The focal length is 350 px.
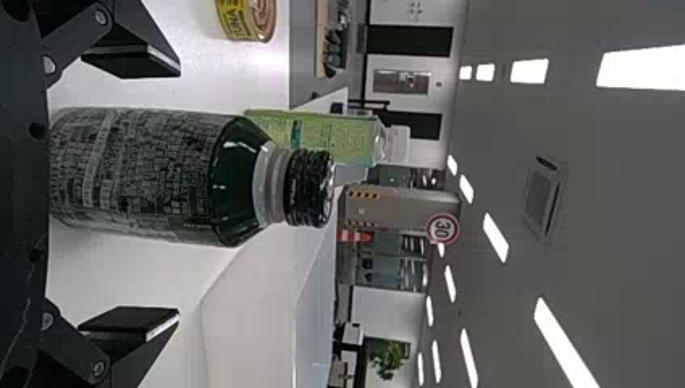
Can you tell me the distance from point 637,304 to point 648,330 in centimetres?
17.4

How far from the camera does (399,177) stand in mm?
11356

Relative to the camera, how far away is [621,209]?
2.604m

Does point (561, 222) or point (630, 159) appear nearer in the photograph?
point (630, 159)

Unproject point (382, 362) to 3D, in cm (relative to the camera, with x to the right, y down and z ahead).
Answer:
(116.1, 505.5, 1033.0)

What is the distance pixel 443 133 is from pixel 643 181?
8539 millimetres

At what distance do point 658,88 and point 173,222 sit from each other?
319.1 centimetres

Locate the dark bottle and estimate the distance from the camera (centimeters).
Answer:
[162, 177], 17.6 centimeters

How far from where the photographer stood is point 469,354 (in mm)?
6046

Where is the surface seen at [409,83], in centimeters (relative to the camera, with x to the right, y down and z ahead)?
(199.5, -328.5, 1046.2)

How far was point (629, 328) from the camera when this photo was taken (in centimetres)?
242.4

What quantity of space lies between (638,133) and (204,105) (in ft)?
10.362

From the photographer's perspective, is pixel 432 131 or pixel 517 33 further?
pixel 432 131

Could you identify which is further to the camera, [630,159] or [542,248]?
[542,248]

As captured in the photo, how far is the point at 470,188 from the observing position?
732.1 cm

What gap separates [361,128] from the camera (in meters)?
0.359

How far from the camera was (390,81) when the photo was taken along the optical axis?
10.557 m

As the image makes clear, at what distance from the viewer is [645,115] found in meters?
2.442
